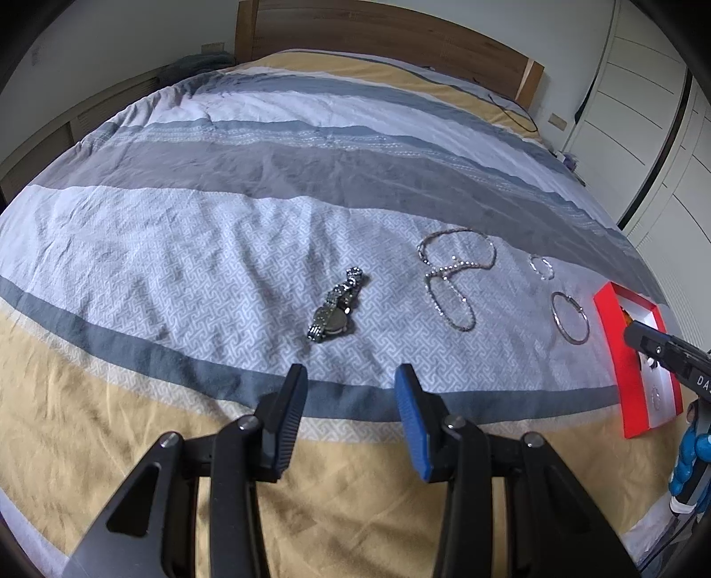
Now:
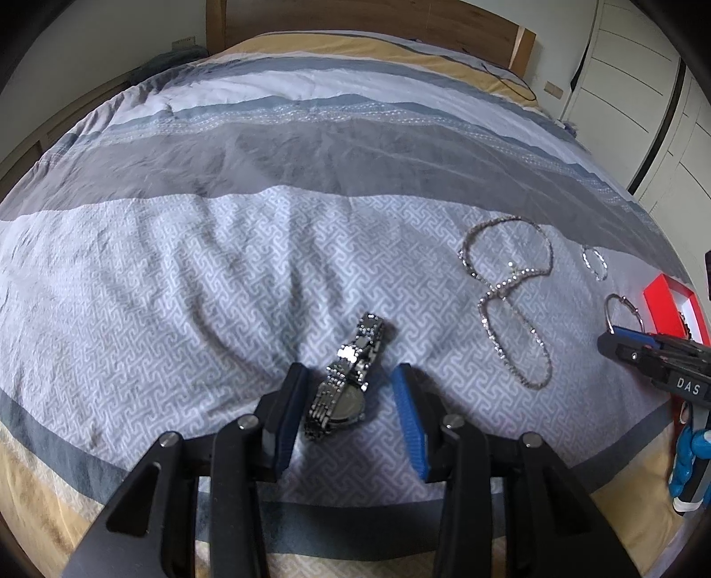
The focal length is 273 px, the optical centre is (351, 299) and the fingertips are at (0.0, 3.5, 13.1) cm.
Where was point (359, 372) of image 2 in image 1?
[346, 299]
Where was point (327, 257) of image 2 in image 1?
[332, 240]
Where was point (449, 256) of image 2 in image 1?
[409, 248]
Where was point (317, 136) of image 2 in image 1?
[332, 162]
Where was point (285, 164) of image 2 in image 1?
[308, 182]
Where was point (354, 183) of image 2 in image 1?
[354, 199]
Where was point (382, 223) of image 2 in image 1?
[368, 225]
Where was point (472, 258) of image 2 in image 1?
[427, 252]
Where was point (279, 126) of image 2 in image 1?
[303, 150]
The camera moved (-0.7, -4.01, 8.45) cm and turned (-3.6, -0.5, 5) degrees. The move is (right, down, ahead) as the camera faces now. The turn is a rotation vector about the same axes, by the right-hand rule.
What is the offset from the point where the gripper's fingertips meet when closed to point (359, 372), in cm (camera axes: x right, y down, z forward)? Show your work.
Same point in image 1: (346, 299)
Lens distortion: small
Corrected for the turn = (346, 299) rotated by (3.6, 0.5, -5) degrees = (348, 282)
Disparity in y = 282 - 372 = -90 px
Pixels from centre = 282 - 299 = -17 px
Depth = (focal length * move down - pixels from centre * move ahead) / disparity = (273 * (-4.01) - (-17) * 8.45) / (-90) = (-1094.73 - (-143.65)) / (-90) = -951.08 / (-90) = 10.6 cm
Right of the camera = (x - centre x) * depth / focal length = (359 - 351) * 10.6 / 273 = 0.3 cm
Down from the camera = (y - centre y) * depth / focal length = (372 - 299) * 10.6 / 273 = 2.8 cm
Offset = (right, down, depth) - fingertips = (0.3, 2.8, 10.6) - (0.0, 3.5, 13.1) = (0.3, -0.7, -2.5) cm
Between the fingers? maybe
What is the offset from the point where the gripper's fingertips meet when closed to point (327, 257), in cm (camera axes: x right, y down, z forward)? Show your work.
Same point in image 1: (332, 240)
Lens distortion: small
Corrected for the turn = (332, 240) rotated by (3.6, 0.5, -5) degrees = (328, 224)
Disparity in y = 224 - 257 = -33 px
Pixels from centre = 224 - 299 = -75 px
Depth = (focal length * move down - pixels from centre * move ahead) / disparity = (273 * (-4.01) - (-75) * 8.45) / (-33) = (-1094.73 - (-633.75)) / (-33) = -460.98 / (-33) = 14.0 cm
Right of the camera = (x - centre x) * depth / focal length = (327 - 351) * 14.0 / 273 = -1.2 cm
Down from the camera = (y - centre y) * depth / focal length = (257 - 299) * 14.0 / 273 = -2.2 cm
Offset = (right, down, depth) - fingertips = (-1.2, -2.2, 14.0) - (0.0, 3.5, 13.1) = (-1.2, -5.7, 0.9) cm
Between the fingers? no
